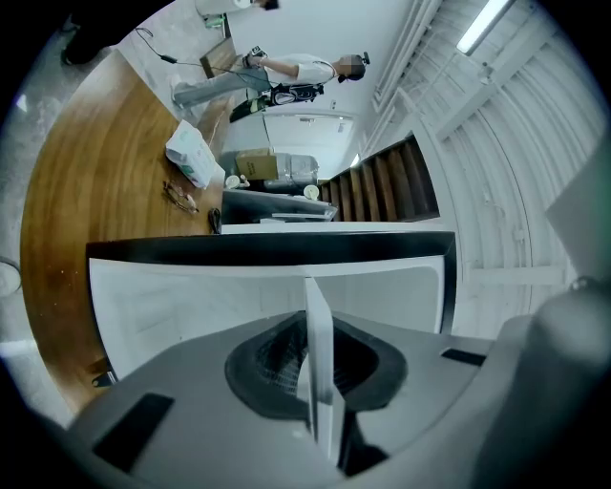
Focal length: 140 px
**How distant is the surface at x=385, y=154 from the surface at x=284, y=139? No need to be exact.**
2.4 metres

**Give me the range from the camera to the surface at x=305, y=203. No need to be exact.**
1.1 metres

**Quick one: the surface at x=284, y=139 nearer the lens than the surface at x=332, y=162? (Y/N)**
Y

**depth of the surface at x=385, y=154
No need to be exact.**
2.0 metres

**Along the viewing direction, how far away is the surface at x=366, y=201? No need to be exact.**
2.3 metres

